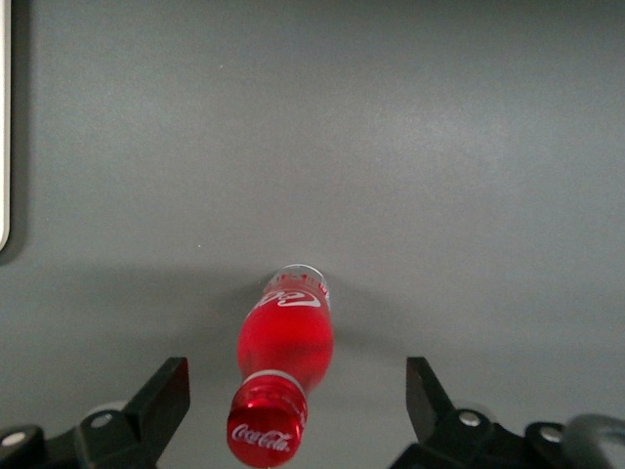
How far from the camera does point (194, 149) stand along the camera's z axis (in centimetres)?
29.9

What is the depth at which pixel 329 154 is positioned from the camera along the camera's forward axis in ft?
0.987

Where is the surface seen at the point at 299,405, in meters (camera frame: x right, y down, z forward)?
(-0.006, 0.058, 0.127)

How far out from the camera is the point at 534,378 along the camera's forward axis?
0.316 metres

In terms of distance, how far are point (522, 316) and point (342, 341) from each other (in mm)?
152

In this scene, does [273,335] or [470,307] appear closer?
[273,335]

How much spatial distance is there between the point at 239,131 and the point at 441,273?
20.0 cm

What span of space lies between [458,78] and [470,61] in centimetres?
1.6

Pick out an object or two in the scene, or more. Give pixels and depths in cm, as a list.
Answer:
- coke bottle (283, 377): 13.4 cm

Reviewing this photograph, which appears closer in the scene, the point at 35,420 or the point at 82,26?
the point at 82,26

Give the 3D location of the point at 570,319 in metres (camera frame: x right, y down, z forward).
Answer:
(0.213, 0.071, 0.312)

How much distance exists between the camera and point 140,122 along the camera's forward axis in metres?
0.297

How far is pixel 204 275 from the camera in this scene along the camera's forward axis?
12.10 inches

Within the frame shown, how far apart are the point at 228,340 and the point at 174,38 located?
0.245 m

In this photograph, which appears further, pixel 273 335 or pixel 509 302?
pixel 509 302

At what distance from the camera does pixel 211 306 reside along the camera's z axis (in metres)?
0.309

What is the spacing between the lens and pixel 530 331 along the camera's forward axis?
31.3 centimetres

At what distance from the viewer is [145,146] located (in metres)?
0.298
